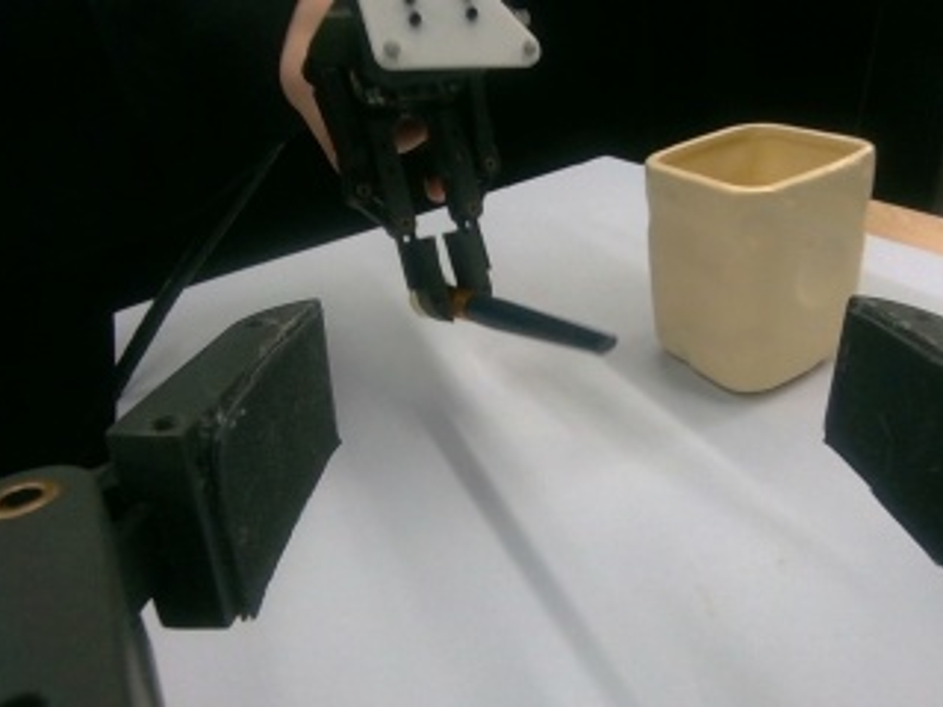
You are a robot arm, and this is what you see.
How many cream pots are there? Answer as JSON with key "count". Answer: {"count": 1}
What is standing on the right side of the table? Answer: It is a cream, square-sided cup or pot.
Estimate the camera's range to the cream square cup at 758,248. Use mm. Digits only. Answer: 273
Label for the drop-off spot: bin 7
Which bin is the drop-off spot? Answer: The drop-off spot is bin 7.
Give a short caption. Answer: Robot grippers at a white table
